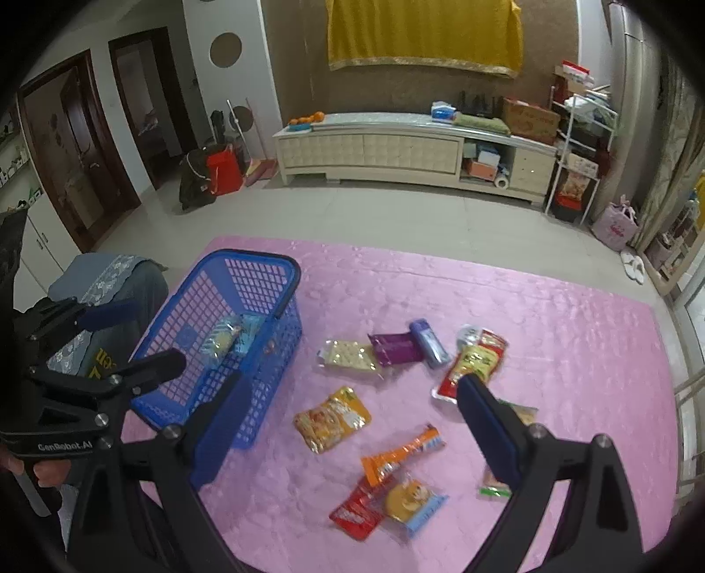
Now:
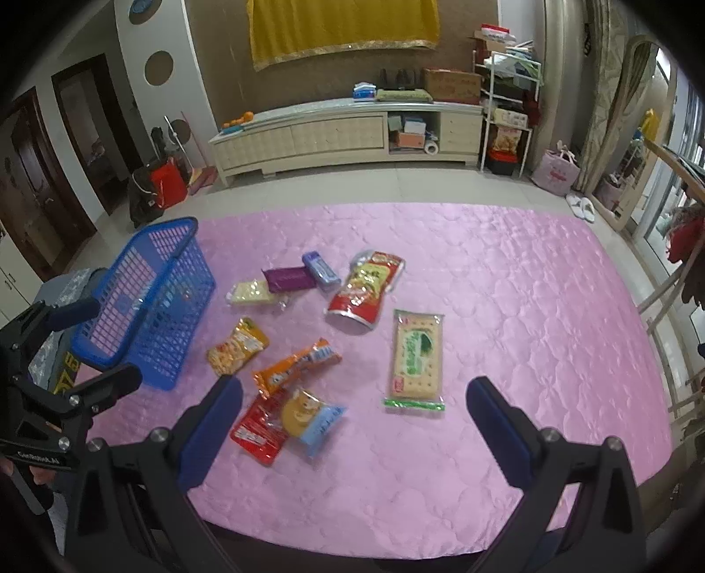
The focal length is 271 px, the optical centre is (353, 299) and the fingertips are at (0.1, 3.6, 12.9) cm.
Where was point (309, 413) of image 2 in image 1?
[417, 503]
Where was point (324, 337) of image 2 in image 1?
[432, 423]
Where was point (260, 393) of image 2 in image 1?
[366, 477]
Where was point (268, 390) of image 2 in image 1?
[377, 477]
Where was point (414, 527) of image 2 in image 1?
out of view
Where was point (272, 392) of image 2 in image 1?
[381, 480]
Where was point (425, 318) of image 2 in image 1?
[523, 412]
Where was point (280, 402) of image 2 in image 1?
[387, 488]
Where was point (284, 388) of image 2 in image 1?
[394, 476]
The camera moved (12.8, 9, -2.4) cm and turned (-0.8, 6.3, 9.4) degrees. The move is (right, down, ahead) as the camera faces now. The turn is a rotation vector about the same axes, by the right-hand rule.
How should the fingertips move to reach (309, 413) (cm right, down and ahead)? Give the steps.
Match in image 1: (417, 503)
Lens distortion: too large to triangulate
Depth ≈ 26.8 cm
Right of the camera ≈ -4.8 cm
Down from the camera ≈ 12.2 cm
Offset = (right, down, depth) − fingertips = (-4.8, 12.2, 26.8) − (0.1, 3.6, 12.9) = (-4.9, 8.6, 13.9) cm
Between the fingers? no
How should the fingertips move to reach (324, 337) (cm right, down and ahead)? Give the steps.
Match in image 1: (432, 423)
Lens distortion: too large to triangulate
Depth ≈ 35.8 cm
Right of the camera = (x − centre x) × depth / focal length = (324 − 353) × 35.8 / 271 = -3.8 cm
Down from the camera = (y − centre y) × depth / focal length = (337 − 299) × 35.8 / 271 = 5.0 cm
Offset = (right, down, depth) − fingertips = (-3.8, 5.0, 35.8) − (0.1, 3.6, 12.9) = (-3.9, 1.4, 22.9) cm
Between the fingers? no
